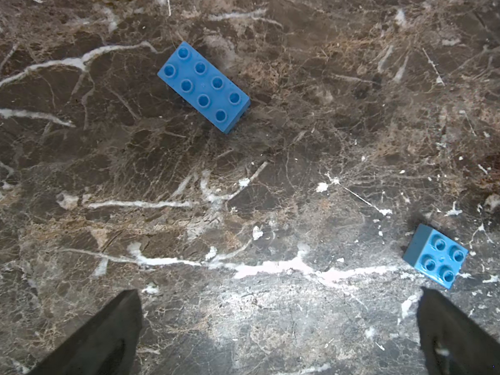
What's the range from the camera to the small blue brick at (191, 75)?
20.5cm

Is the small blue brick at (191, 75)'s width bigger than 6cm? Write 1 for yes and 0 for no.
0

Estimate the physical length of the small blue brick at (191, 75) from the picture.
6.6cm

